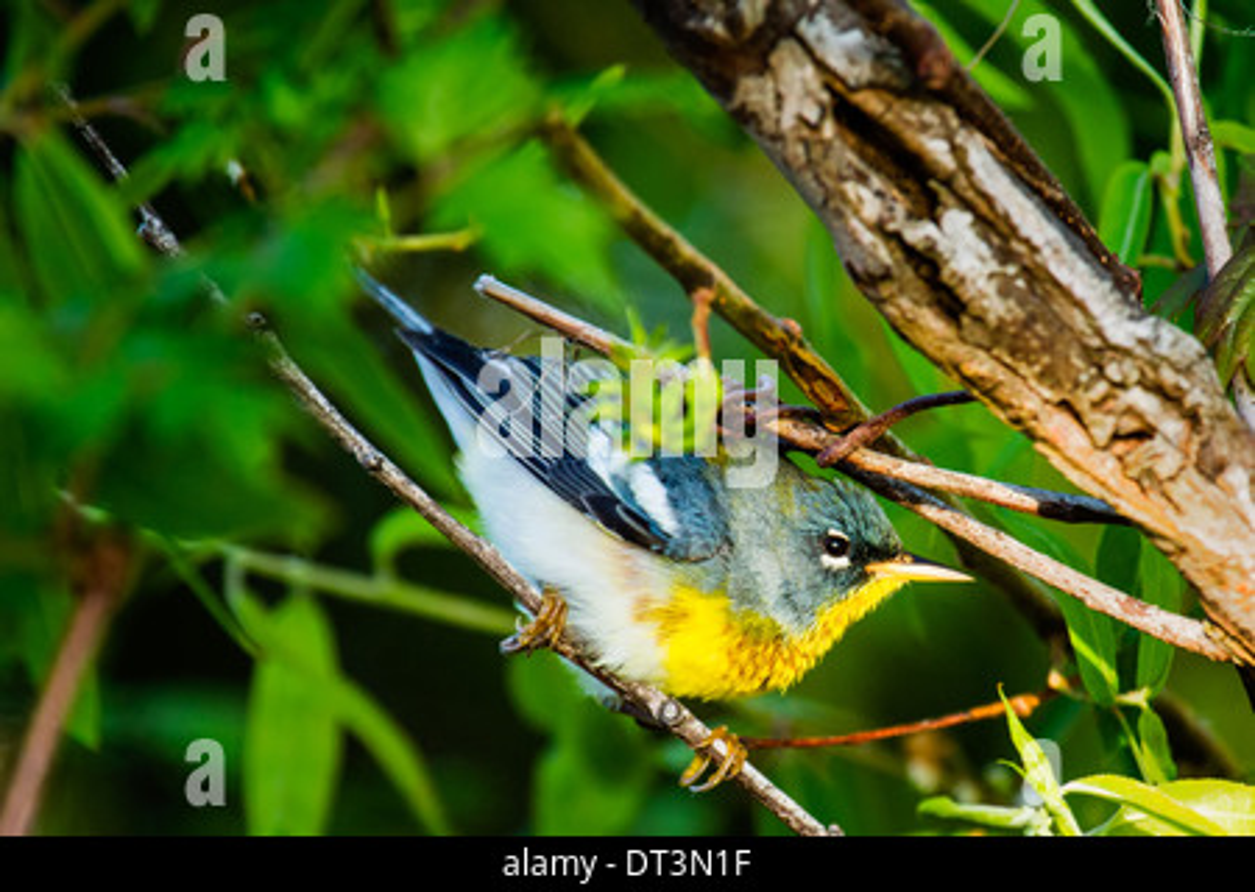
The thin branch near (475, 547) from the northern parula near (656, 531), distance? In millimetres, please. 61 millimetres
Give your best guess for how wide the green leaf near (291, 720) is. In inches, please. 0.6 inches
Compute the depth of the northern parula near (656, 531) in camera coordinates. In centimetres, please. 32.4 centimetres
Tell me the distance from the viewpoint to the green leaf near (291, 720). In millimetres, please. 340 millimetres
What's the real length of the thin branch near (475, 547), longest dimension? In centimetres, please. 14.2 centimetres
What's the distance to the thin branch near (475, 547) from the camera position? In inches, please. 10.5 inches
